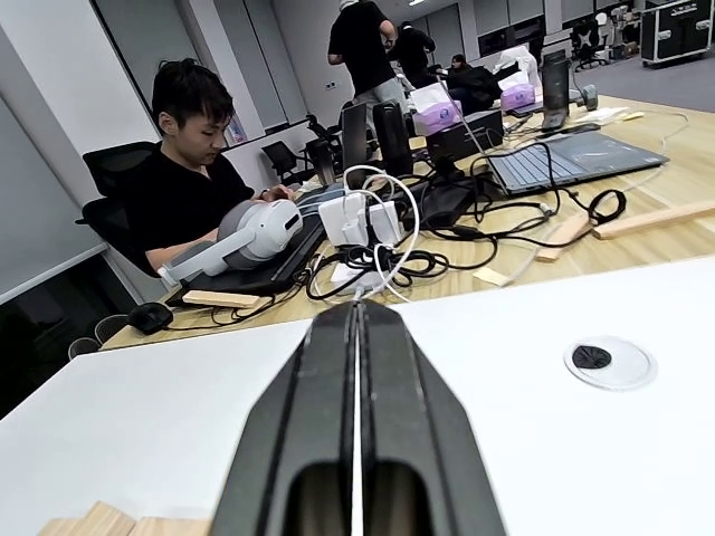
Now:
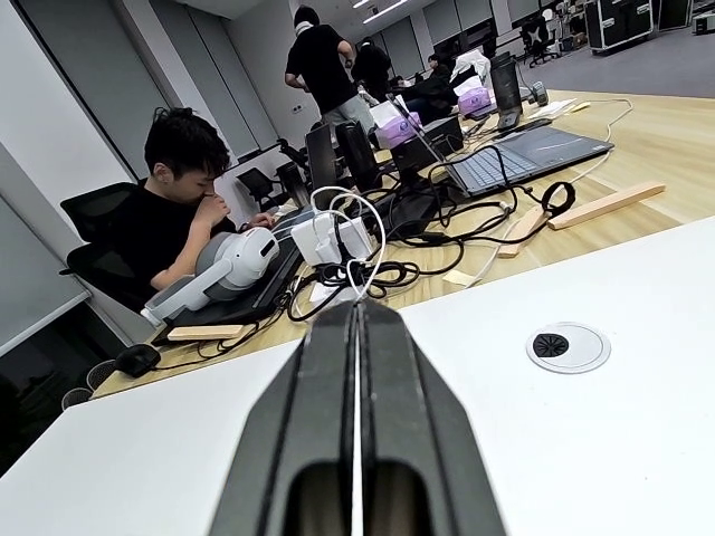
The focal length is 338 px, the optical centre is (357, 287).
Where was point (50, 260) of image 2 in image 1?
[70, 208]
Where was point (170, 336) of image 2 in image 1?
[185, 298]
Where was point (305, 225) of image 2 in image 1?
[334, 202]
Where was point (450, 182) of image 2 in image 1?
[488, 177]
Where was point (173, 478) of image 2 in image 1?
[178, 440]
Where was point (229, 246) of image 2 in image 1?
[254, 215]
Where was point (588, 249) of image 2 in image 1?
[634, 262]
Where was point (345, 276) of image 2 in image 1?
[371, 260]
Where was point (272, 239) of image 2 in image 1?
[297, 213]
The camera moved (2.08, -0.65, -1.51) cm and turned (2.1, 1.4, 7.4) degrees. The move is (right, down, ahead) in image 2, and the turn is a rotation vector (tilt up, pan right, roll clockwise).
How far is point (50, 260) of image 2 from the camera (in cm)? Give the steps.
In image 1: (70, 208)
Lens distortion: small
With the camera's turn undone = (70, 208) rotated by (-2.1, -1.4, -7.4) degrees = (50, 258)
Parallax in y = 258 - 260 = -2 px, too small to triangulate
Depth ≈ 136.2 cm
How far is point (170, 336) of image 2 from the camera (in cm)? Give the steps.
In image 1: (185, 298)
Lens distortion: small
With the camera's turn undone = (185, 298) rotated by (-2.1, -1.4, -7.4) degrees = (178, 334)
Parallax in x = 178 - 170 = 8 px, too small to triangulate
Depth ≈ 57.8 cm
